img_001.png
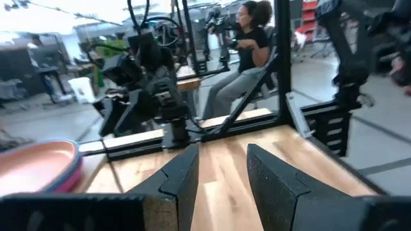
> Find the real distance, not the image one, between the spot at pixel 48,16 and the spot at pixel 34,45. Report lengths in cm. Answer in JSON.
{"value_cm": 61}
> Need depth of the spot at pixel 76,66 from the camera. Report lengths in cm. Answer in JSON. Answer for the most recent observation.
{"value_cm": 428}
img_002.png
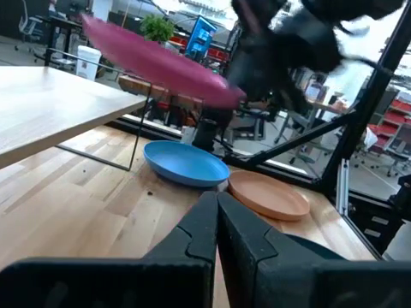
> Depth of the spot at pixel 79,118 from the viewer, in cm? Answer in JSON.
{"value_cm": 29}
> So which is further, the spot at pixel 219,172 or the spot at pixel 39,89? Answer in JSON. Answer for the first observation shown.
{"value": "spot at pixel 39,89"}
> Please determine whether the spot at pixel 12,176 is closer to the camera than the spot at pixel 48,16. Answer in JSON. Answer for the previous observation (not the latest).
{"value": true}
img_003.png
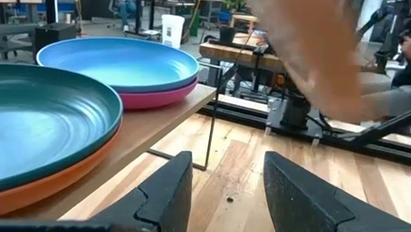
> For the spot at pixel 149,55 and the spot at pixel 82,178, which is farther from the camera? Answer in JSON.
{"value": "spot at pixel 149,55"}
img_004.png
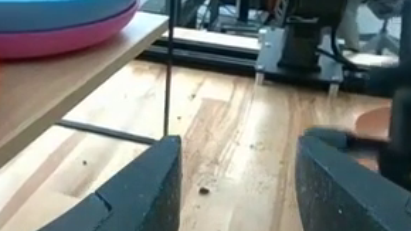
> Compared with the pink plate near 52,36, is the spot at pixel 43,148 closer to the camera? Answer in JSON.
{"value": false}
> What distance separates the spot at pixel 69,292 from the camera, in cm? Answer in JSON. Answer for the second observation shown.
{"value_cm": 3}
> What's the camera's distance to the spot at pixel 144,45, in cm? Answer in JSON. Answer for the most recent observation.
{"value_cm": 39}
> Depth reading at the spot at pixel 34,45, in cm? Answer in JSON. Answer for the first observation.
{"value_cm": 396}
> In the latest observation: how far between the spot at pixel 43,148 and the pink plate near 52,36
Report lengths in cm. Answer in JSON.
{"value_cm": 22}
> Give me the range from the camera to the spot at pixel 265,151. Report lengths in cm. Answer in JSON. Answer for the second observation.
{"value_cm": 76}
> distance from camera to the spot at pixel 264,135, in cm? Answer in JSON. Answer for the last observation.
{"value_cm": 54}
